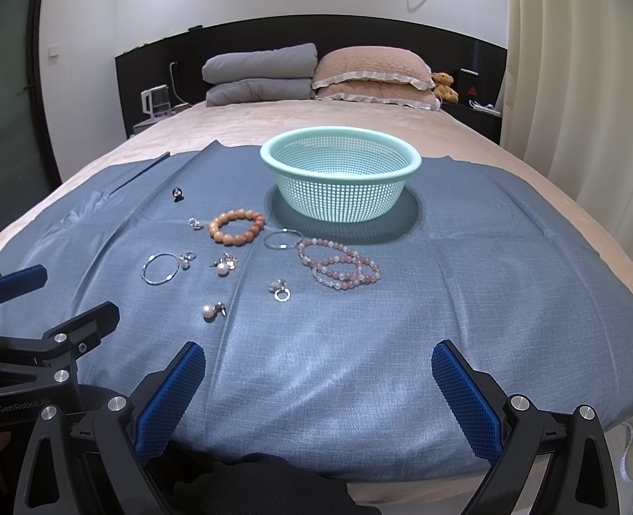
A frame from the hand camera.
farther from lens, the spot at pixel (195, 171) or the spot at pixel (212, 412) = The spot at pixel (195, 171)
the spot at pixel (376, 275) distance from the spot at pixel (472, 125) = 65.7 in
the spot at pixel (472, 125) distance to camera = 54.9 in
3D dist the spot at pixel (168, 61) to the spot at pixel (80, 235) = 76.9 in
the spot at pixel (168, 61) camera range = 57.9 in
